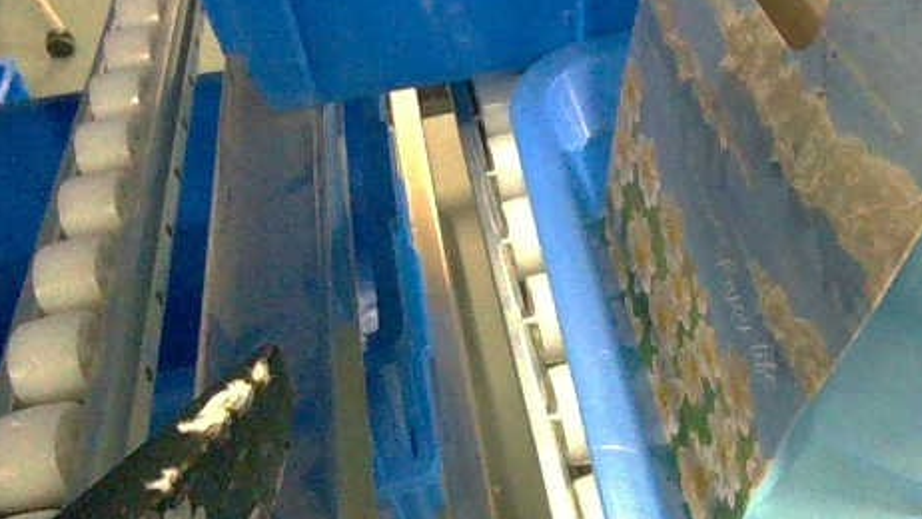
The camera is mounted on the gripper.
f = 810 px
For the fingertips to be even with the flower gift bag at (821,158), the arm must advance 4.4 centimeters.
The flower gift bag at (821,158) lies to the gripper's right.
